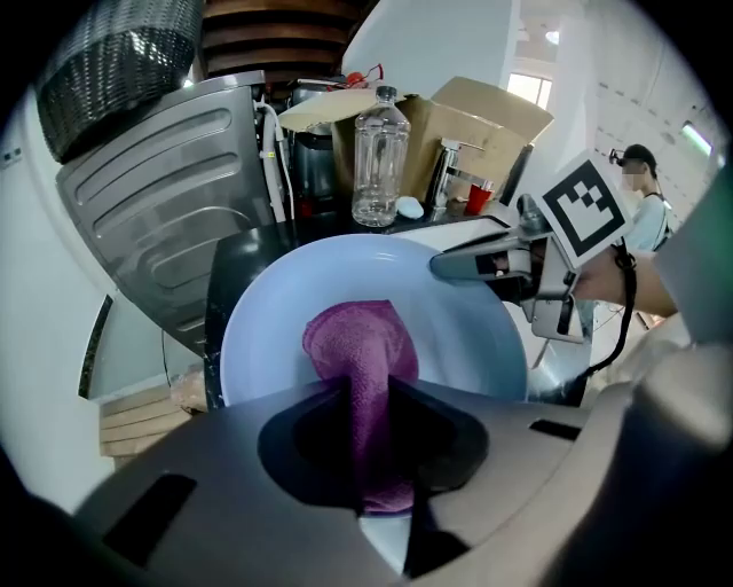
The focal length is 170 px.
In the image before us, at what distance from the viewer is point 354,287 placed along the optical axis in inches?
8.12

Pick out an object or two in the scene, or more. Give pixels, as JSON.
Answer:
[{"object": "cloth", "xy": [360, 343]}]

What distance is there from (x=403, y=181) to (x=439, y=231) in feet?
0.58

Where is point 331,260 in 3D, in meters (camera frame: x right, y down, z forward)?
(-0.044, -0.039, 0.201)

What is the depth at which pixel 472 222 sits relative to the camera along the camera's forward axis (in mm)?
418

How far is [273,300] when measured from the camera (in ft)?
0.51

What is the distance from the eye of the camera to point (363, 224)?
0.31 metres

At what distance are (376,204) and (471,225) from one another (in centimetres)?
29.2

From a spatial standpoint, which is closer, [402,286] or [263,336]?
[263,336]

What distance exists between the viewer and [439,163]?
13.39 inches

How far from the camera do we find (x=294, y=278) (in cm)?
17.6

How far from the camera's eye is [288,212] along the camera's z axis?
434 mm

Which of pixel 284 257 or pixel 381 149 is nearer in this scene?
pixel 284 257

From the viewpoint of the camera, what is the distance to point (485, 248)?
0.463ft

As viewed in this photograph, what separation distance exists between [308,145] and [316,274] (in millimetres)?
1250

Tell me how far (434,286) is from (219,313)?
25.3cm

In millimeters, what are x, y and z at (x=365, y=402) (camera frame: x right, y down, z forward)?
(-1, 52, 74)

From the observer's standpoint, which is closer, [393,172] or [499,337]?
[499,337]
